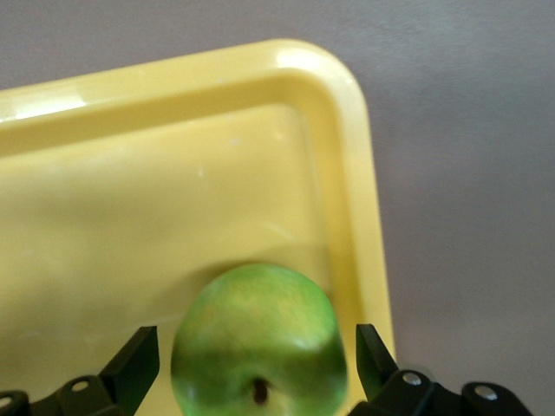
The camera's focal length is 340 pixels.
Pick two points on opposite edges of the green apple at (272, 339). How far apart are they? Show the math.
True size ≈ 7.0 cm
Opposite edges: (175, 339), (340, 339)
Apparent size = 340 - 175 = 165 px
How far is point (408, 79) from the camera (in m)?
0.176
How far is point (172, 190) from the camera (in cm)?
17.6
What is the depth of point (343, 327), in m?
0.194
